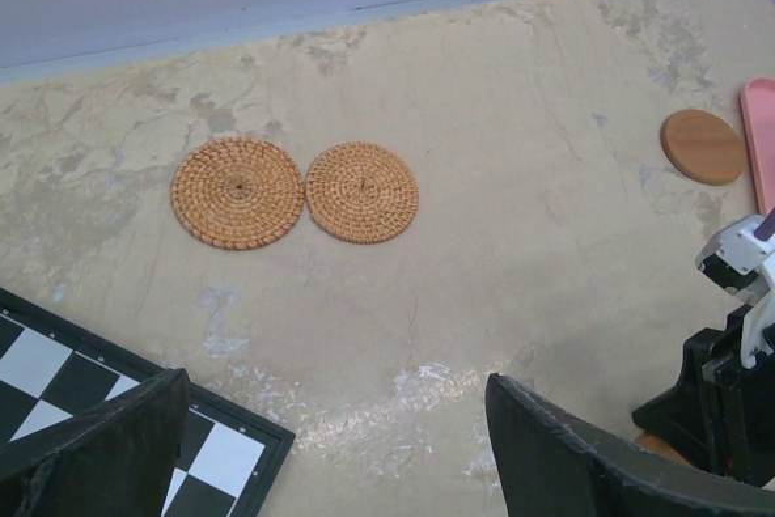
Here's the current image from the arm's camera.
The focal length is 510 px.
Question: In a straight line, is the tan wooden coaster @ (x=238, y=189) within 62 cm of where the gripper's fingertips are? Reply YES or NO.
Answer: YES

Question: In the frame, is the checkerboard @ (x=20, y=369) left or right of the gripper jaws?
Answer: Left

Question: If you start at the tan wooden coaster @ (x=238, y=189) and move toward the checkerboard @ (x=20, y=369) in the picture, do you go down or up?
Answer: Down

